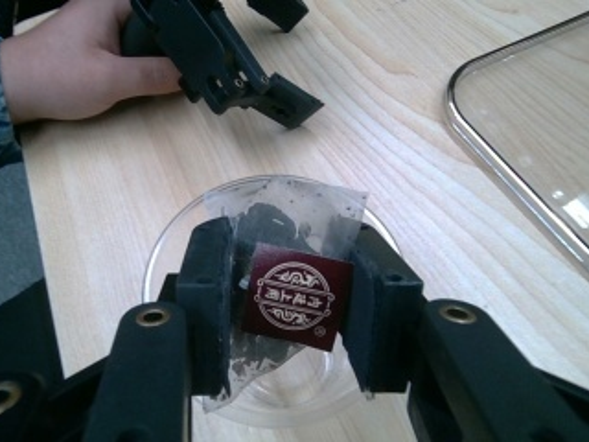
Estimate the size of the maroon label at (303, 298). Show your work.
Physical size ≈ 2.1 cm
Endpoints: (250, 286), (343, 308)
Size in the image = √((343 - 250)² + (308 - 286)²) = 96 px
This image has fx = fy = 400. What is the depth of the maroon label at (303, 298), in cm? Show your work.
Distance from the camera = focal length · physical size / size in the image = 400 · 2.1 / 96 = 8.8 cm
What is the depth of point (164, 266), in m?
0.21
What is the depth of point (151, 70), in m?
0.24
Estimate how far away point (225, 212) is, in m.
0.10
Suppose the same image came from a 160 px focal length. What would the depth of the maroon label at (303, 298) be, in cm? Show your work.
Distance from the camera = focal length · physical size / size in the image = 160 · 2.1 / 96 = 3.5 cm
